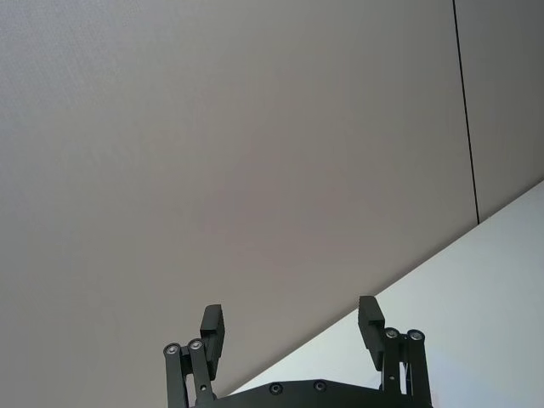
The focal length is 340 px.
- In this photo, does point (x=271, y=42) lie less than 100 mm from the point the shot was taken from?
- no
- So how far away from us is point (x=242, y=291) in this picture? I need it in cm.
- 38.5 cm
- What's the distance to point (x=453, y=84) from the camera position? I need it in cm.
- 50.5 cm
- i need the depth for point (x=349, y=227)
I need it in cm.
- 45.3 cm
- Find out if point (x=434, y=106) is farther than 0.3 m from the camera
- yes
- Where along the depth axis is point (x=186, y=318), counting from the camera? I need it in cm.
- 35.6 cm
